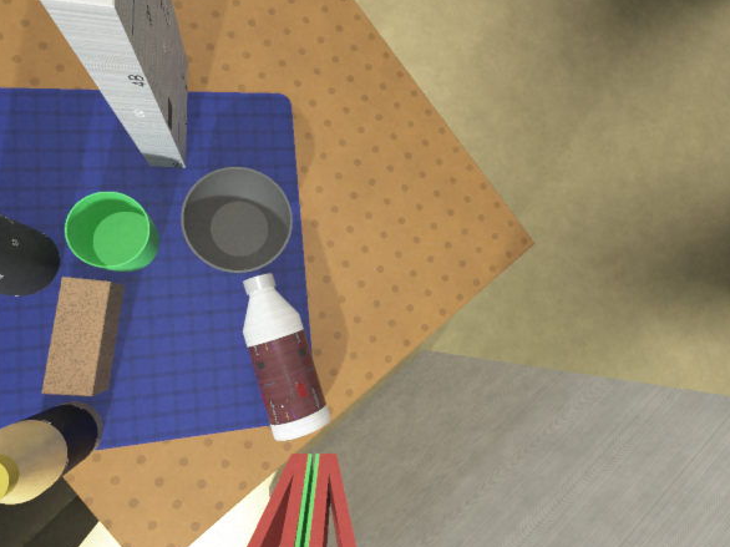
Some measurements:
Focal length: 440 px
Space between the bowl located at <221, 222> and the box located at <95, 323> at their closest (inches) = 2.9
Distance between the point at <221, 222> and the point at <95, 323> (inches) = 6.0
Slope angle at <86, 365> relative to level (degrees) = 0
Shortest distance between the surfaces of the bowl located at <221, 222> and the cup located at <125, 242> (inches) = 1.0
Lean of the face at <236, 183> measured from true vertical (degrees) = 26
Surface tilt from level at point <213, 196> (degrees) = 60
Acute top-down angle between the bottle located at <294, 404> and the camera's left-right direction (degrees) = 72
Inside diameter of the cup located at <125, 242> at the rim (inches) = 2.6
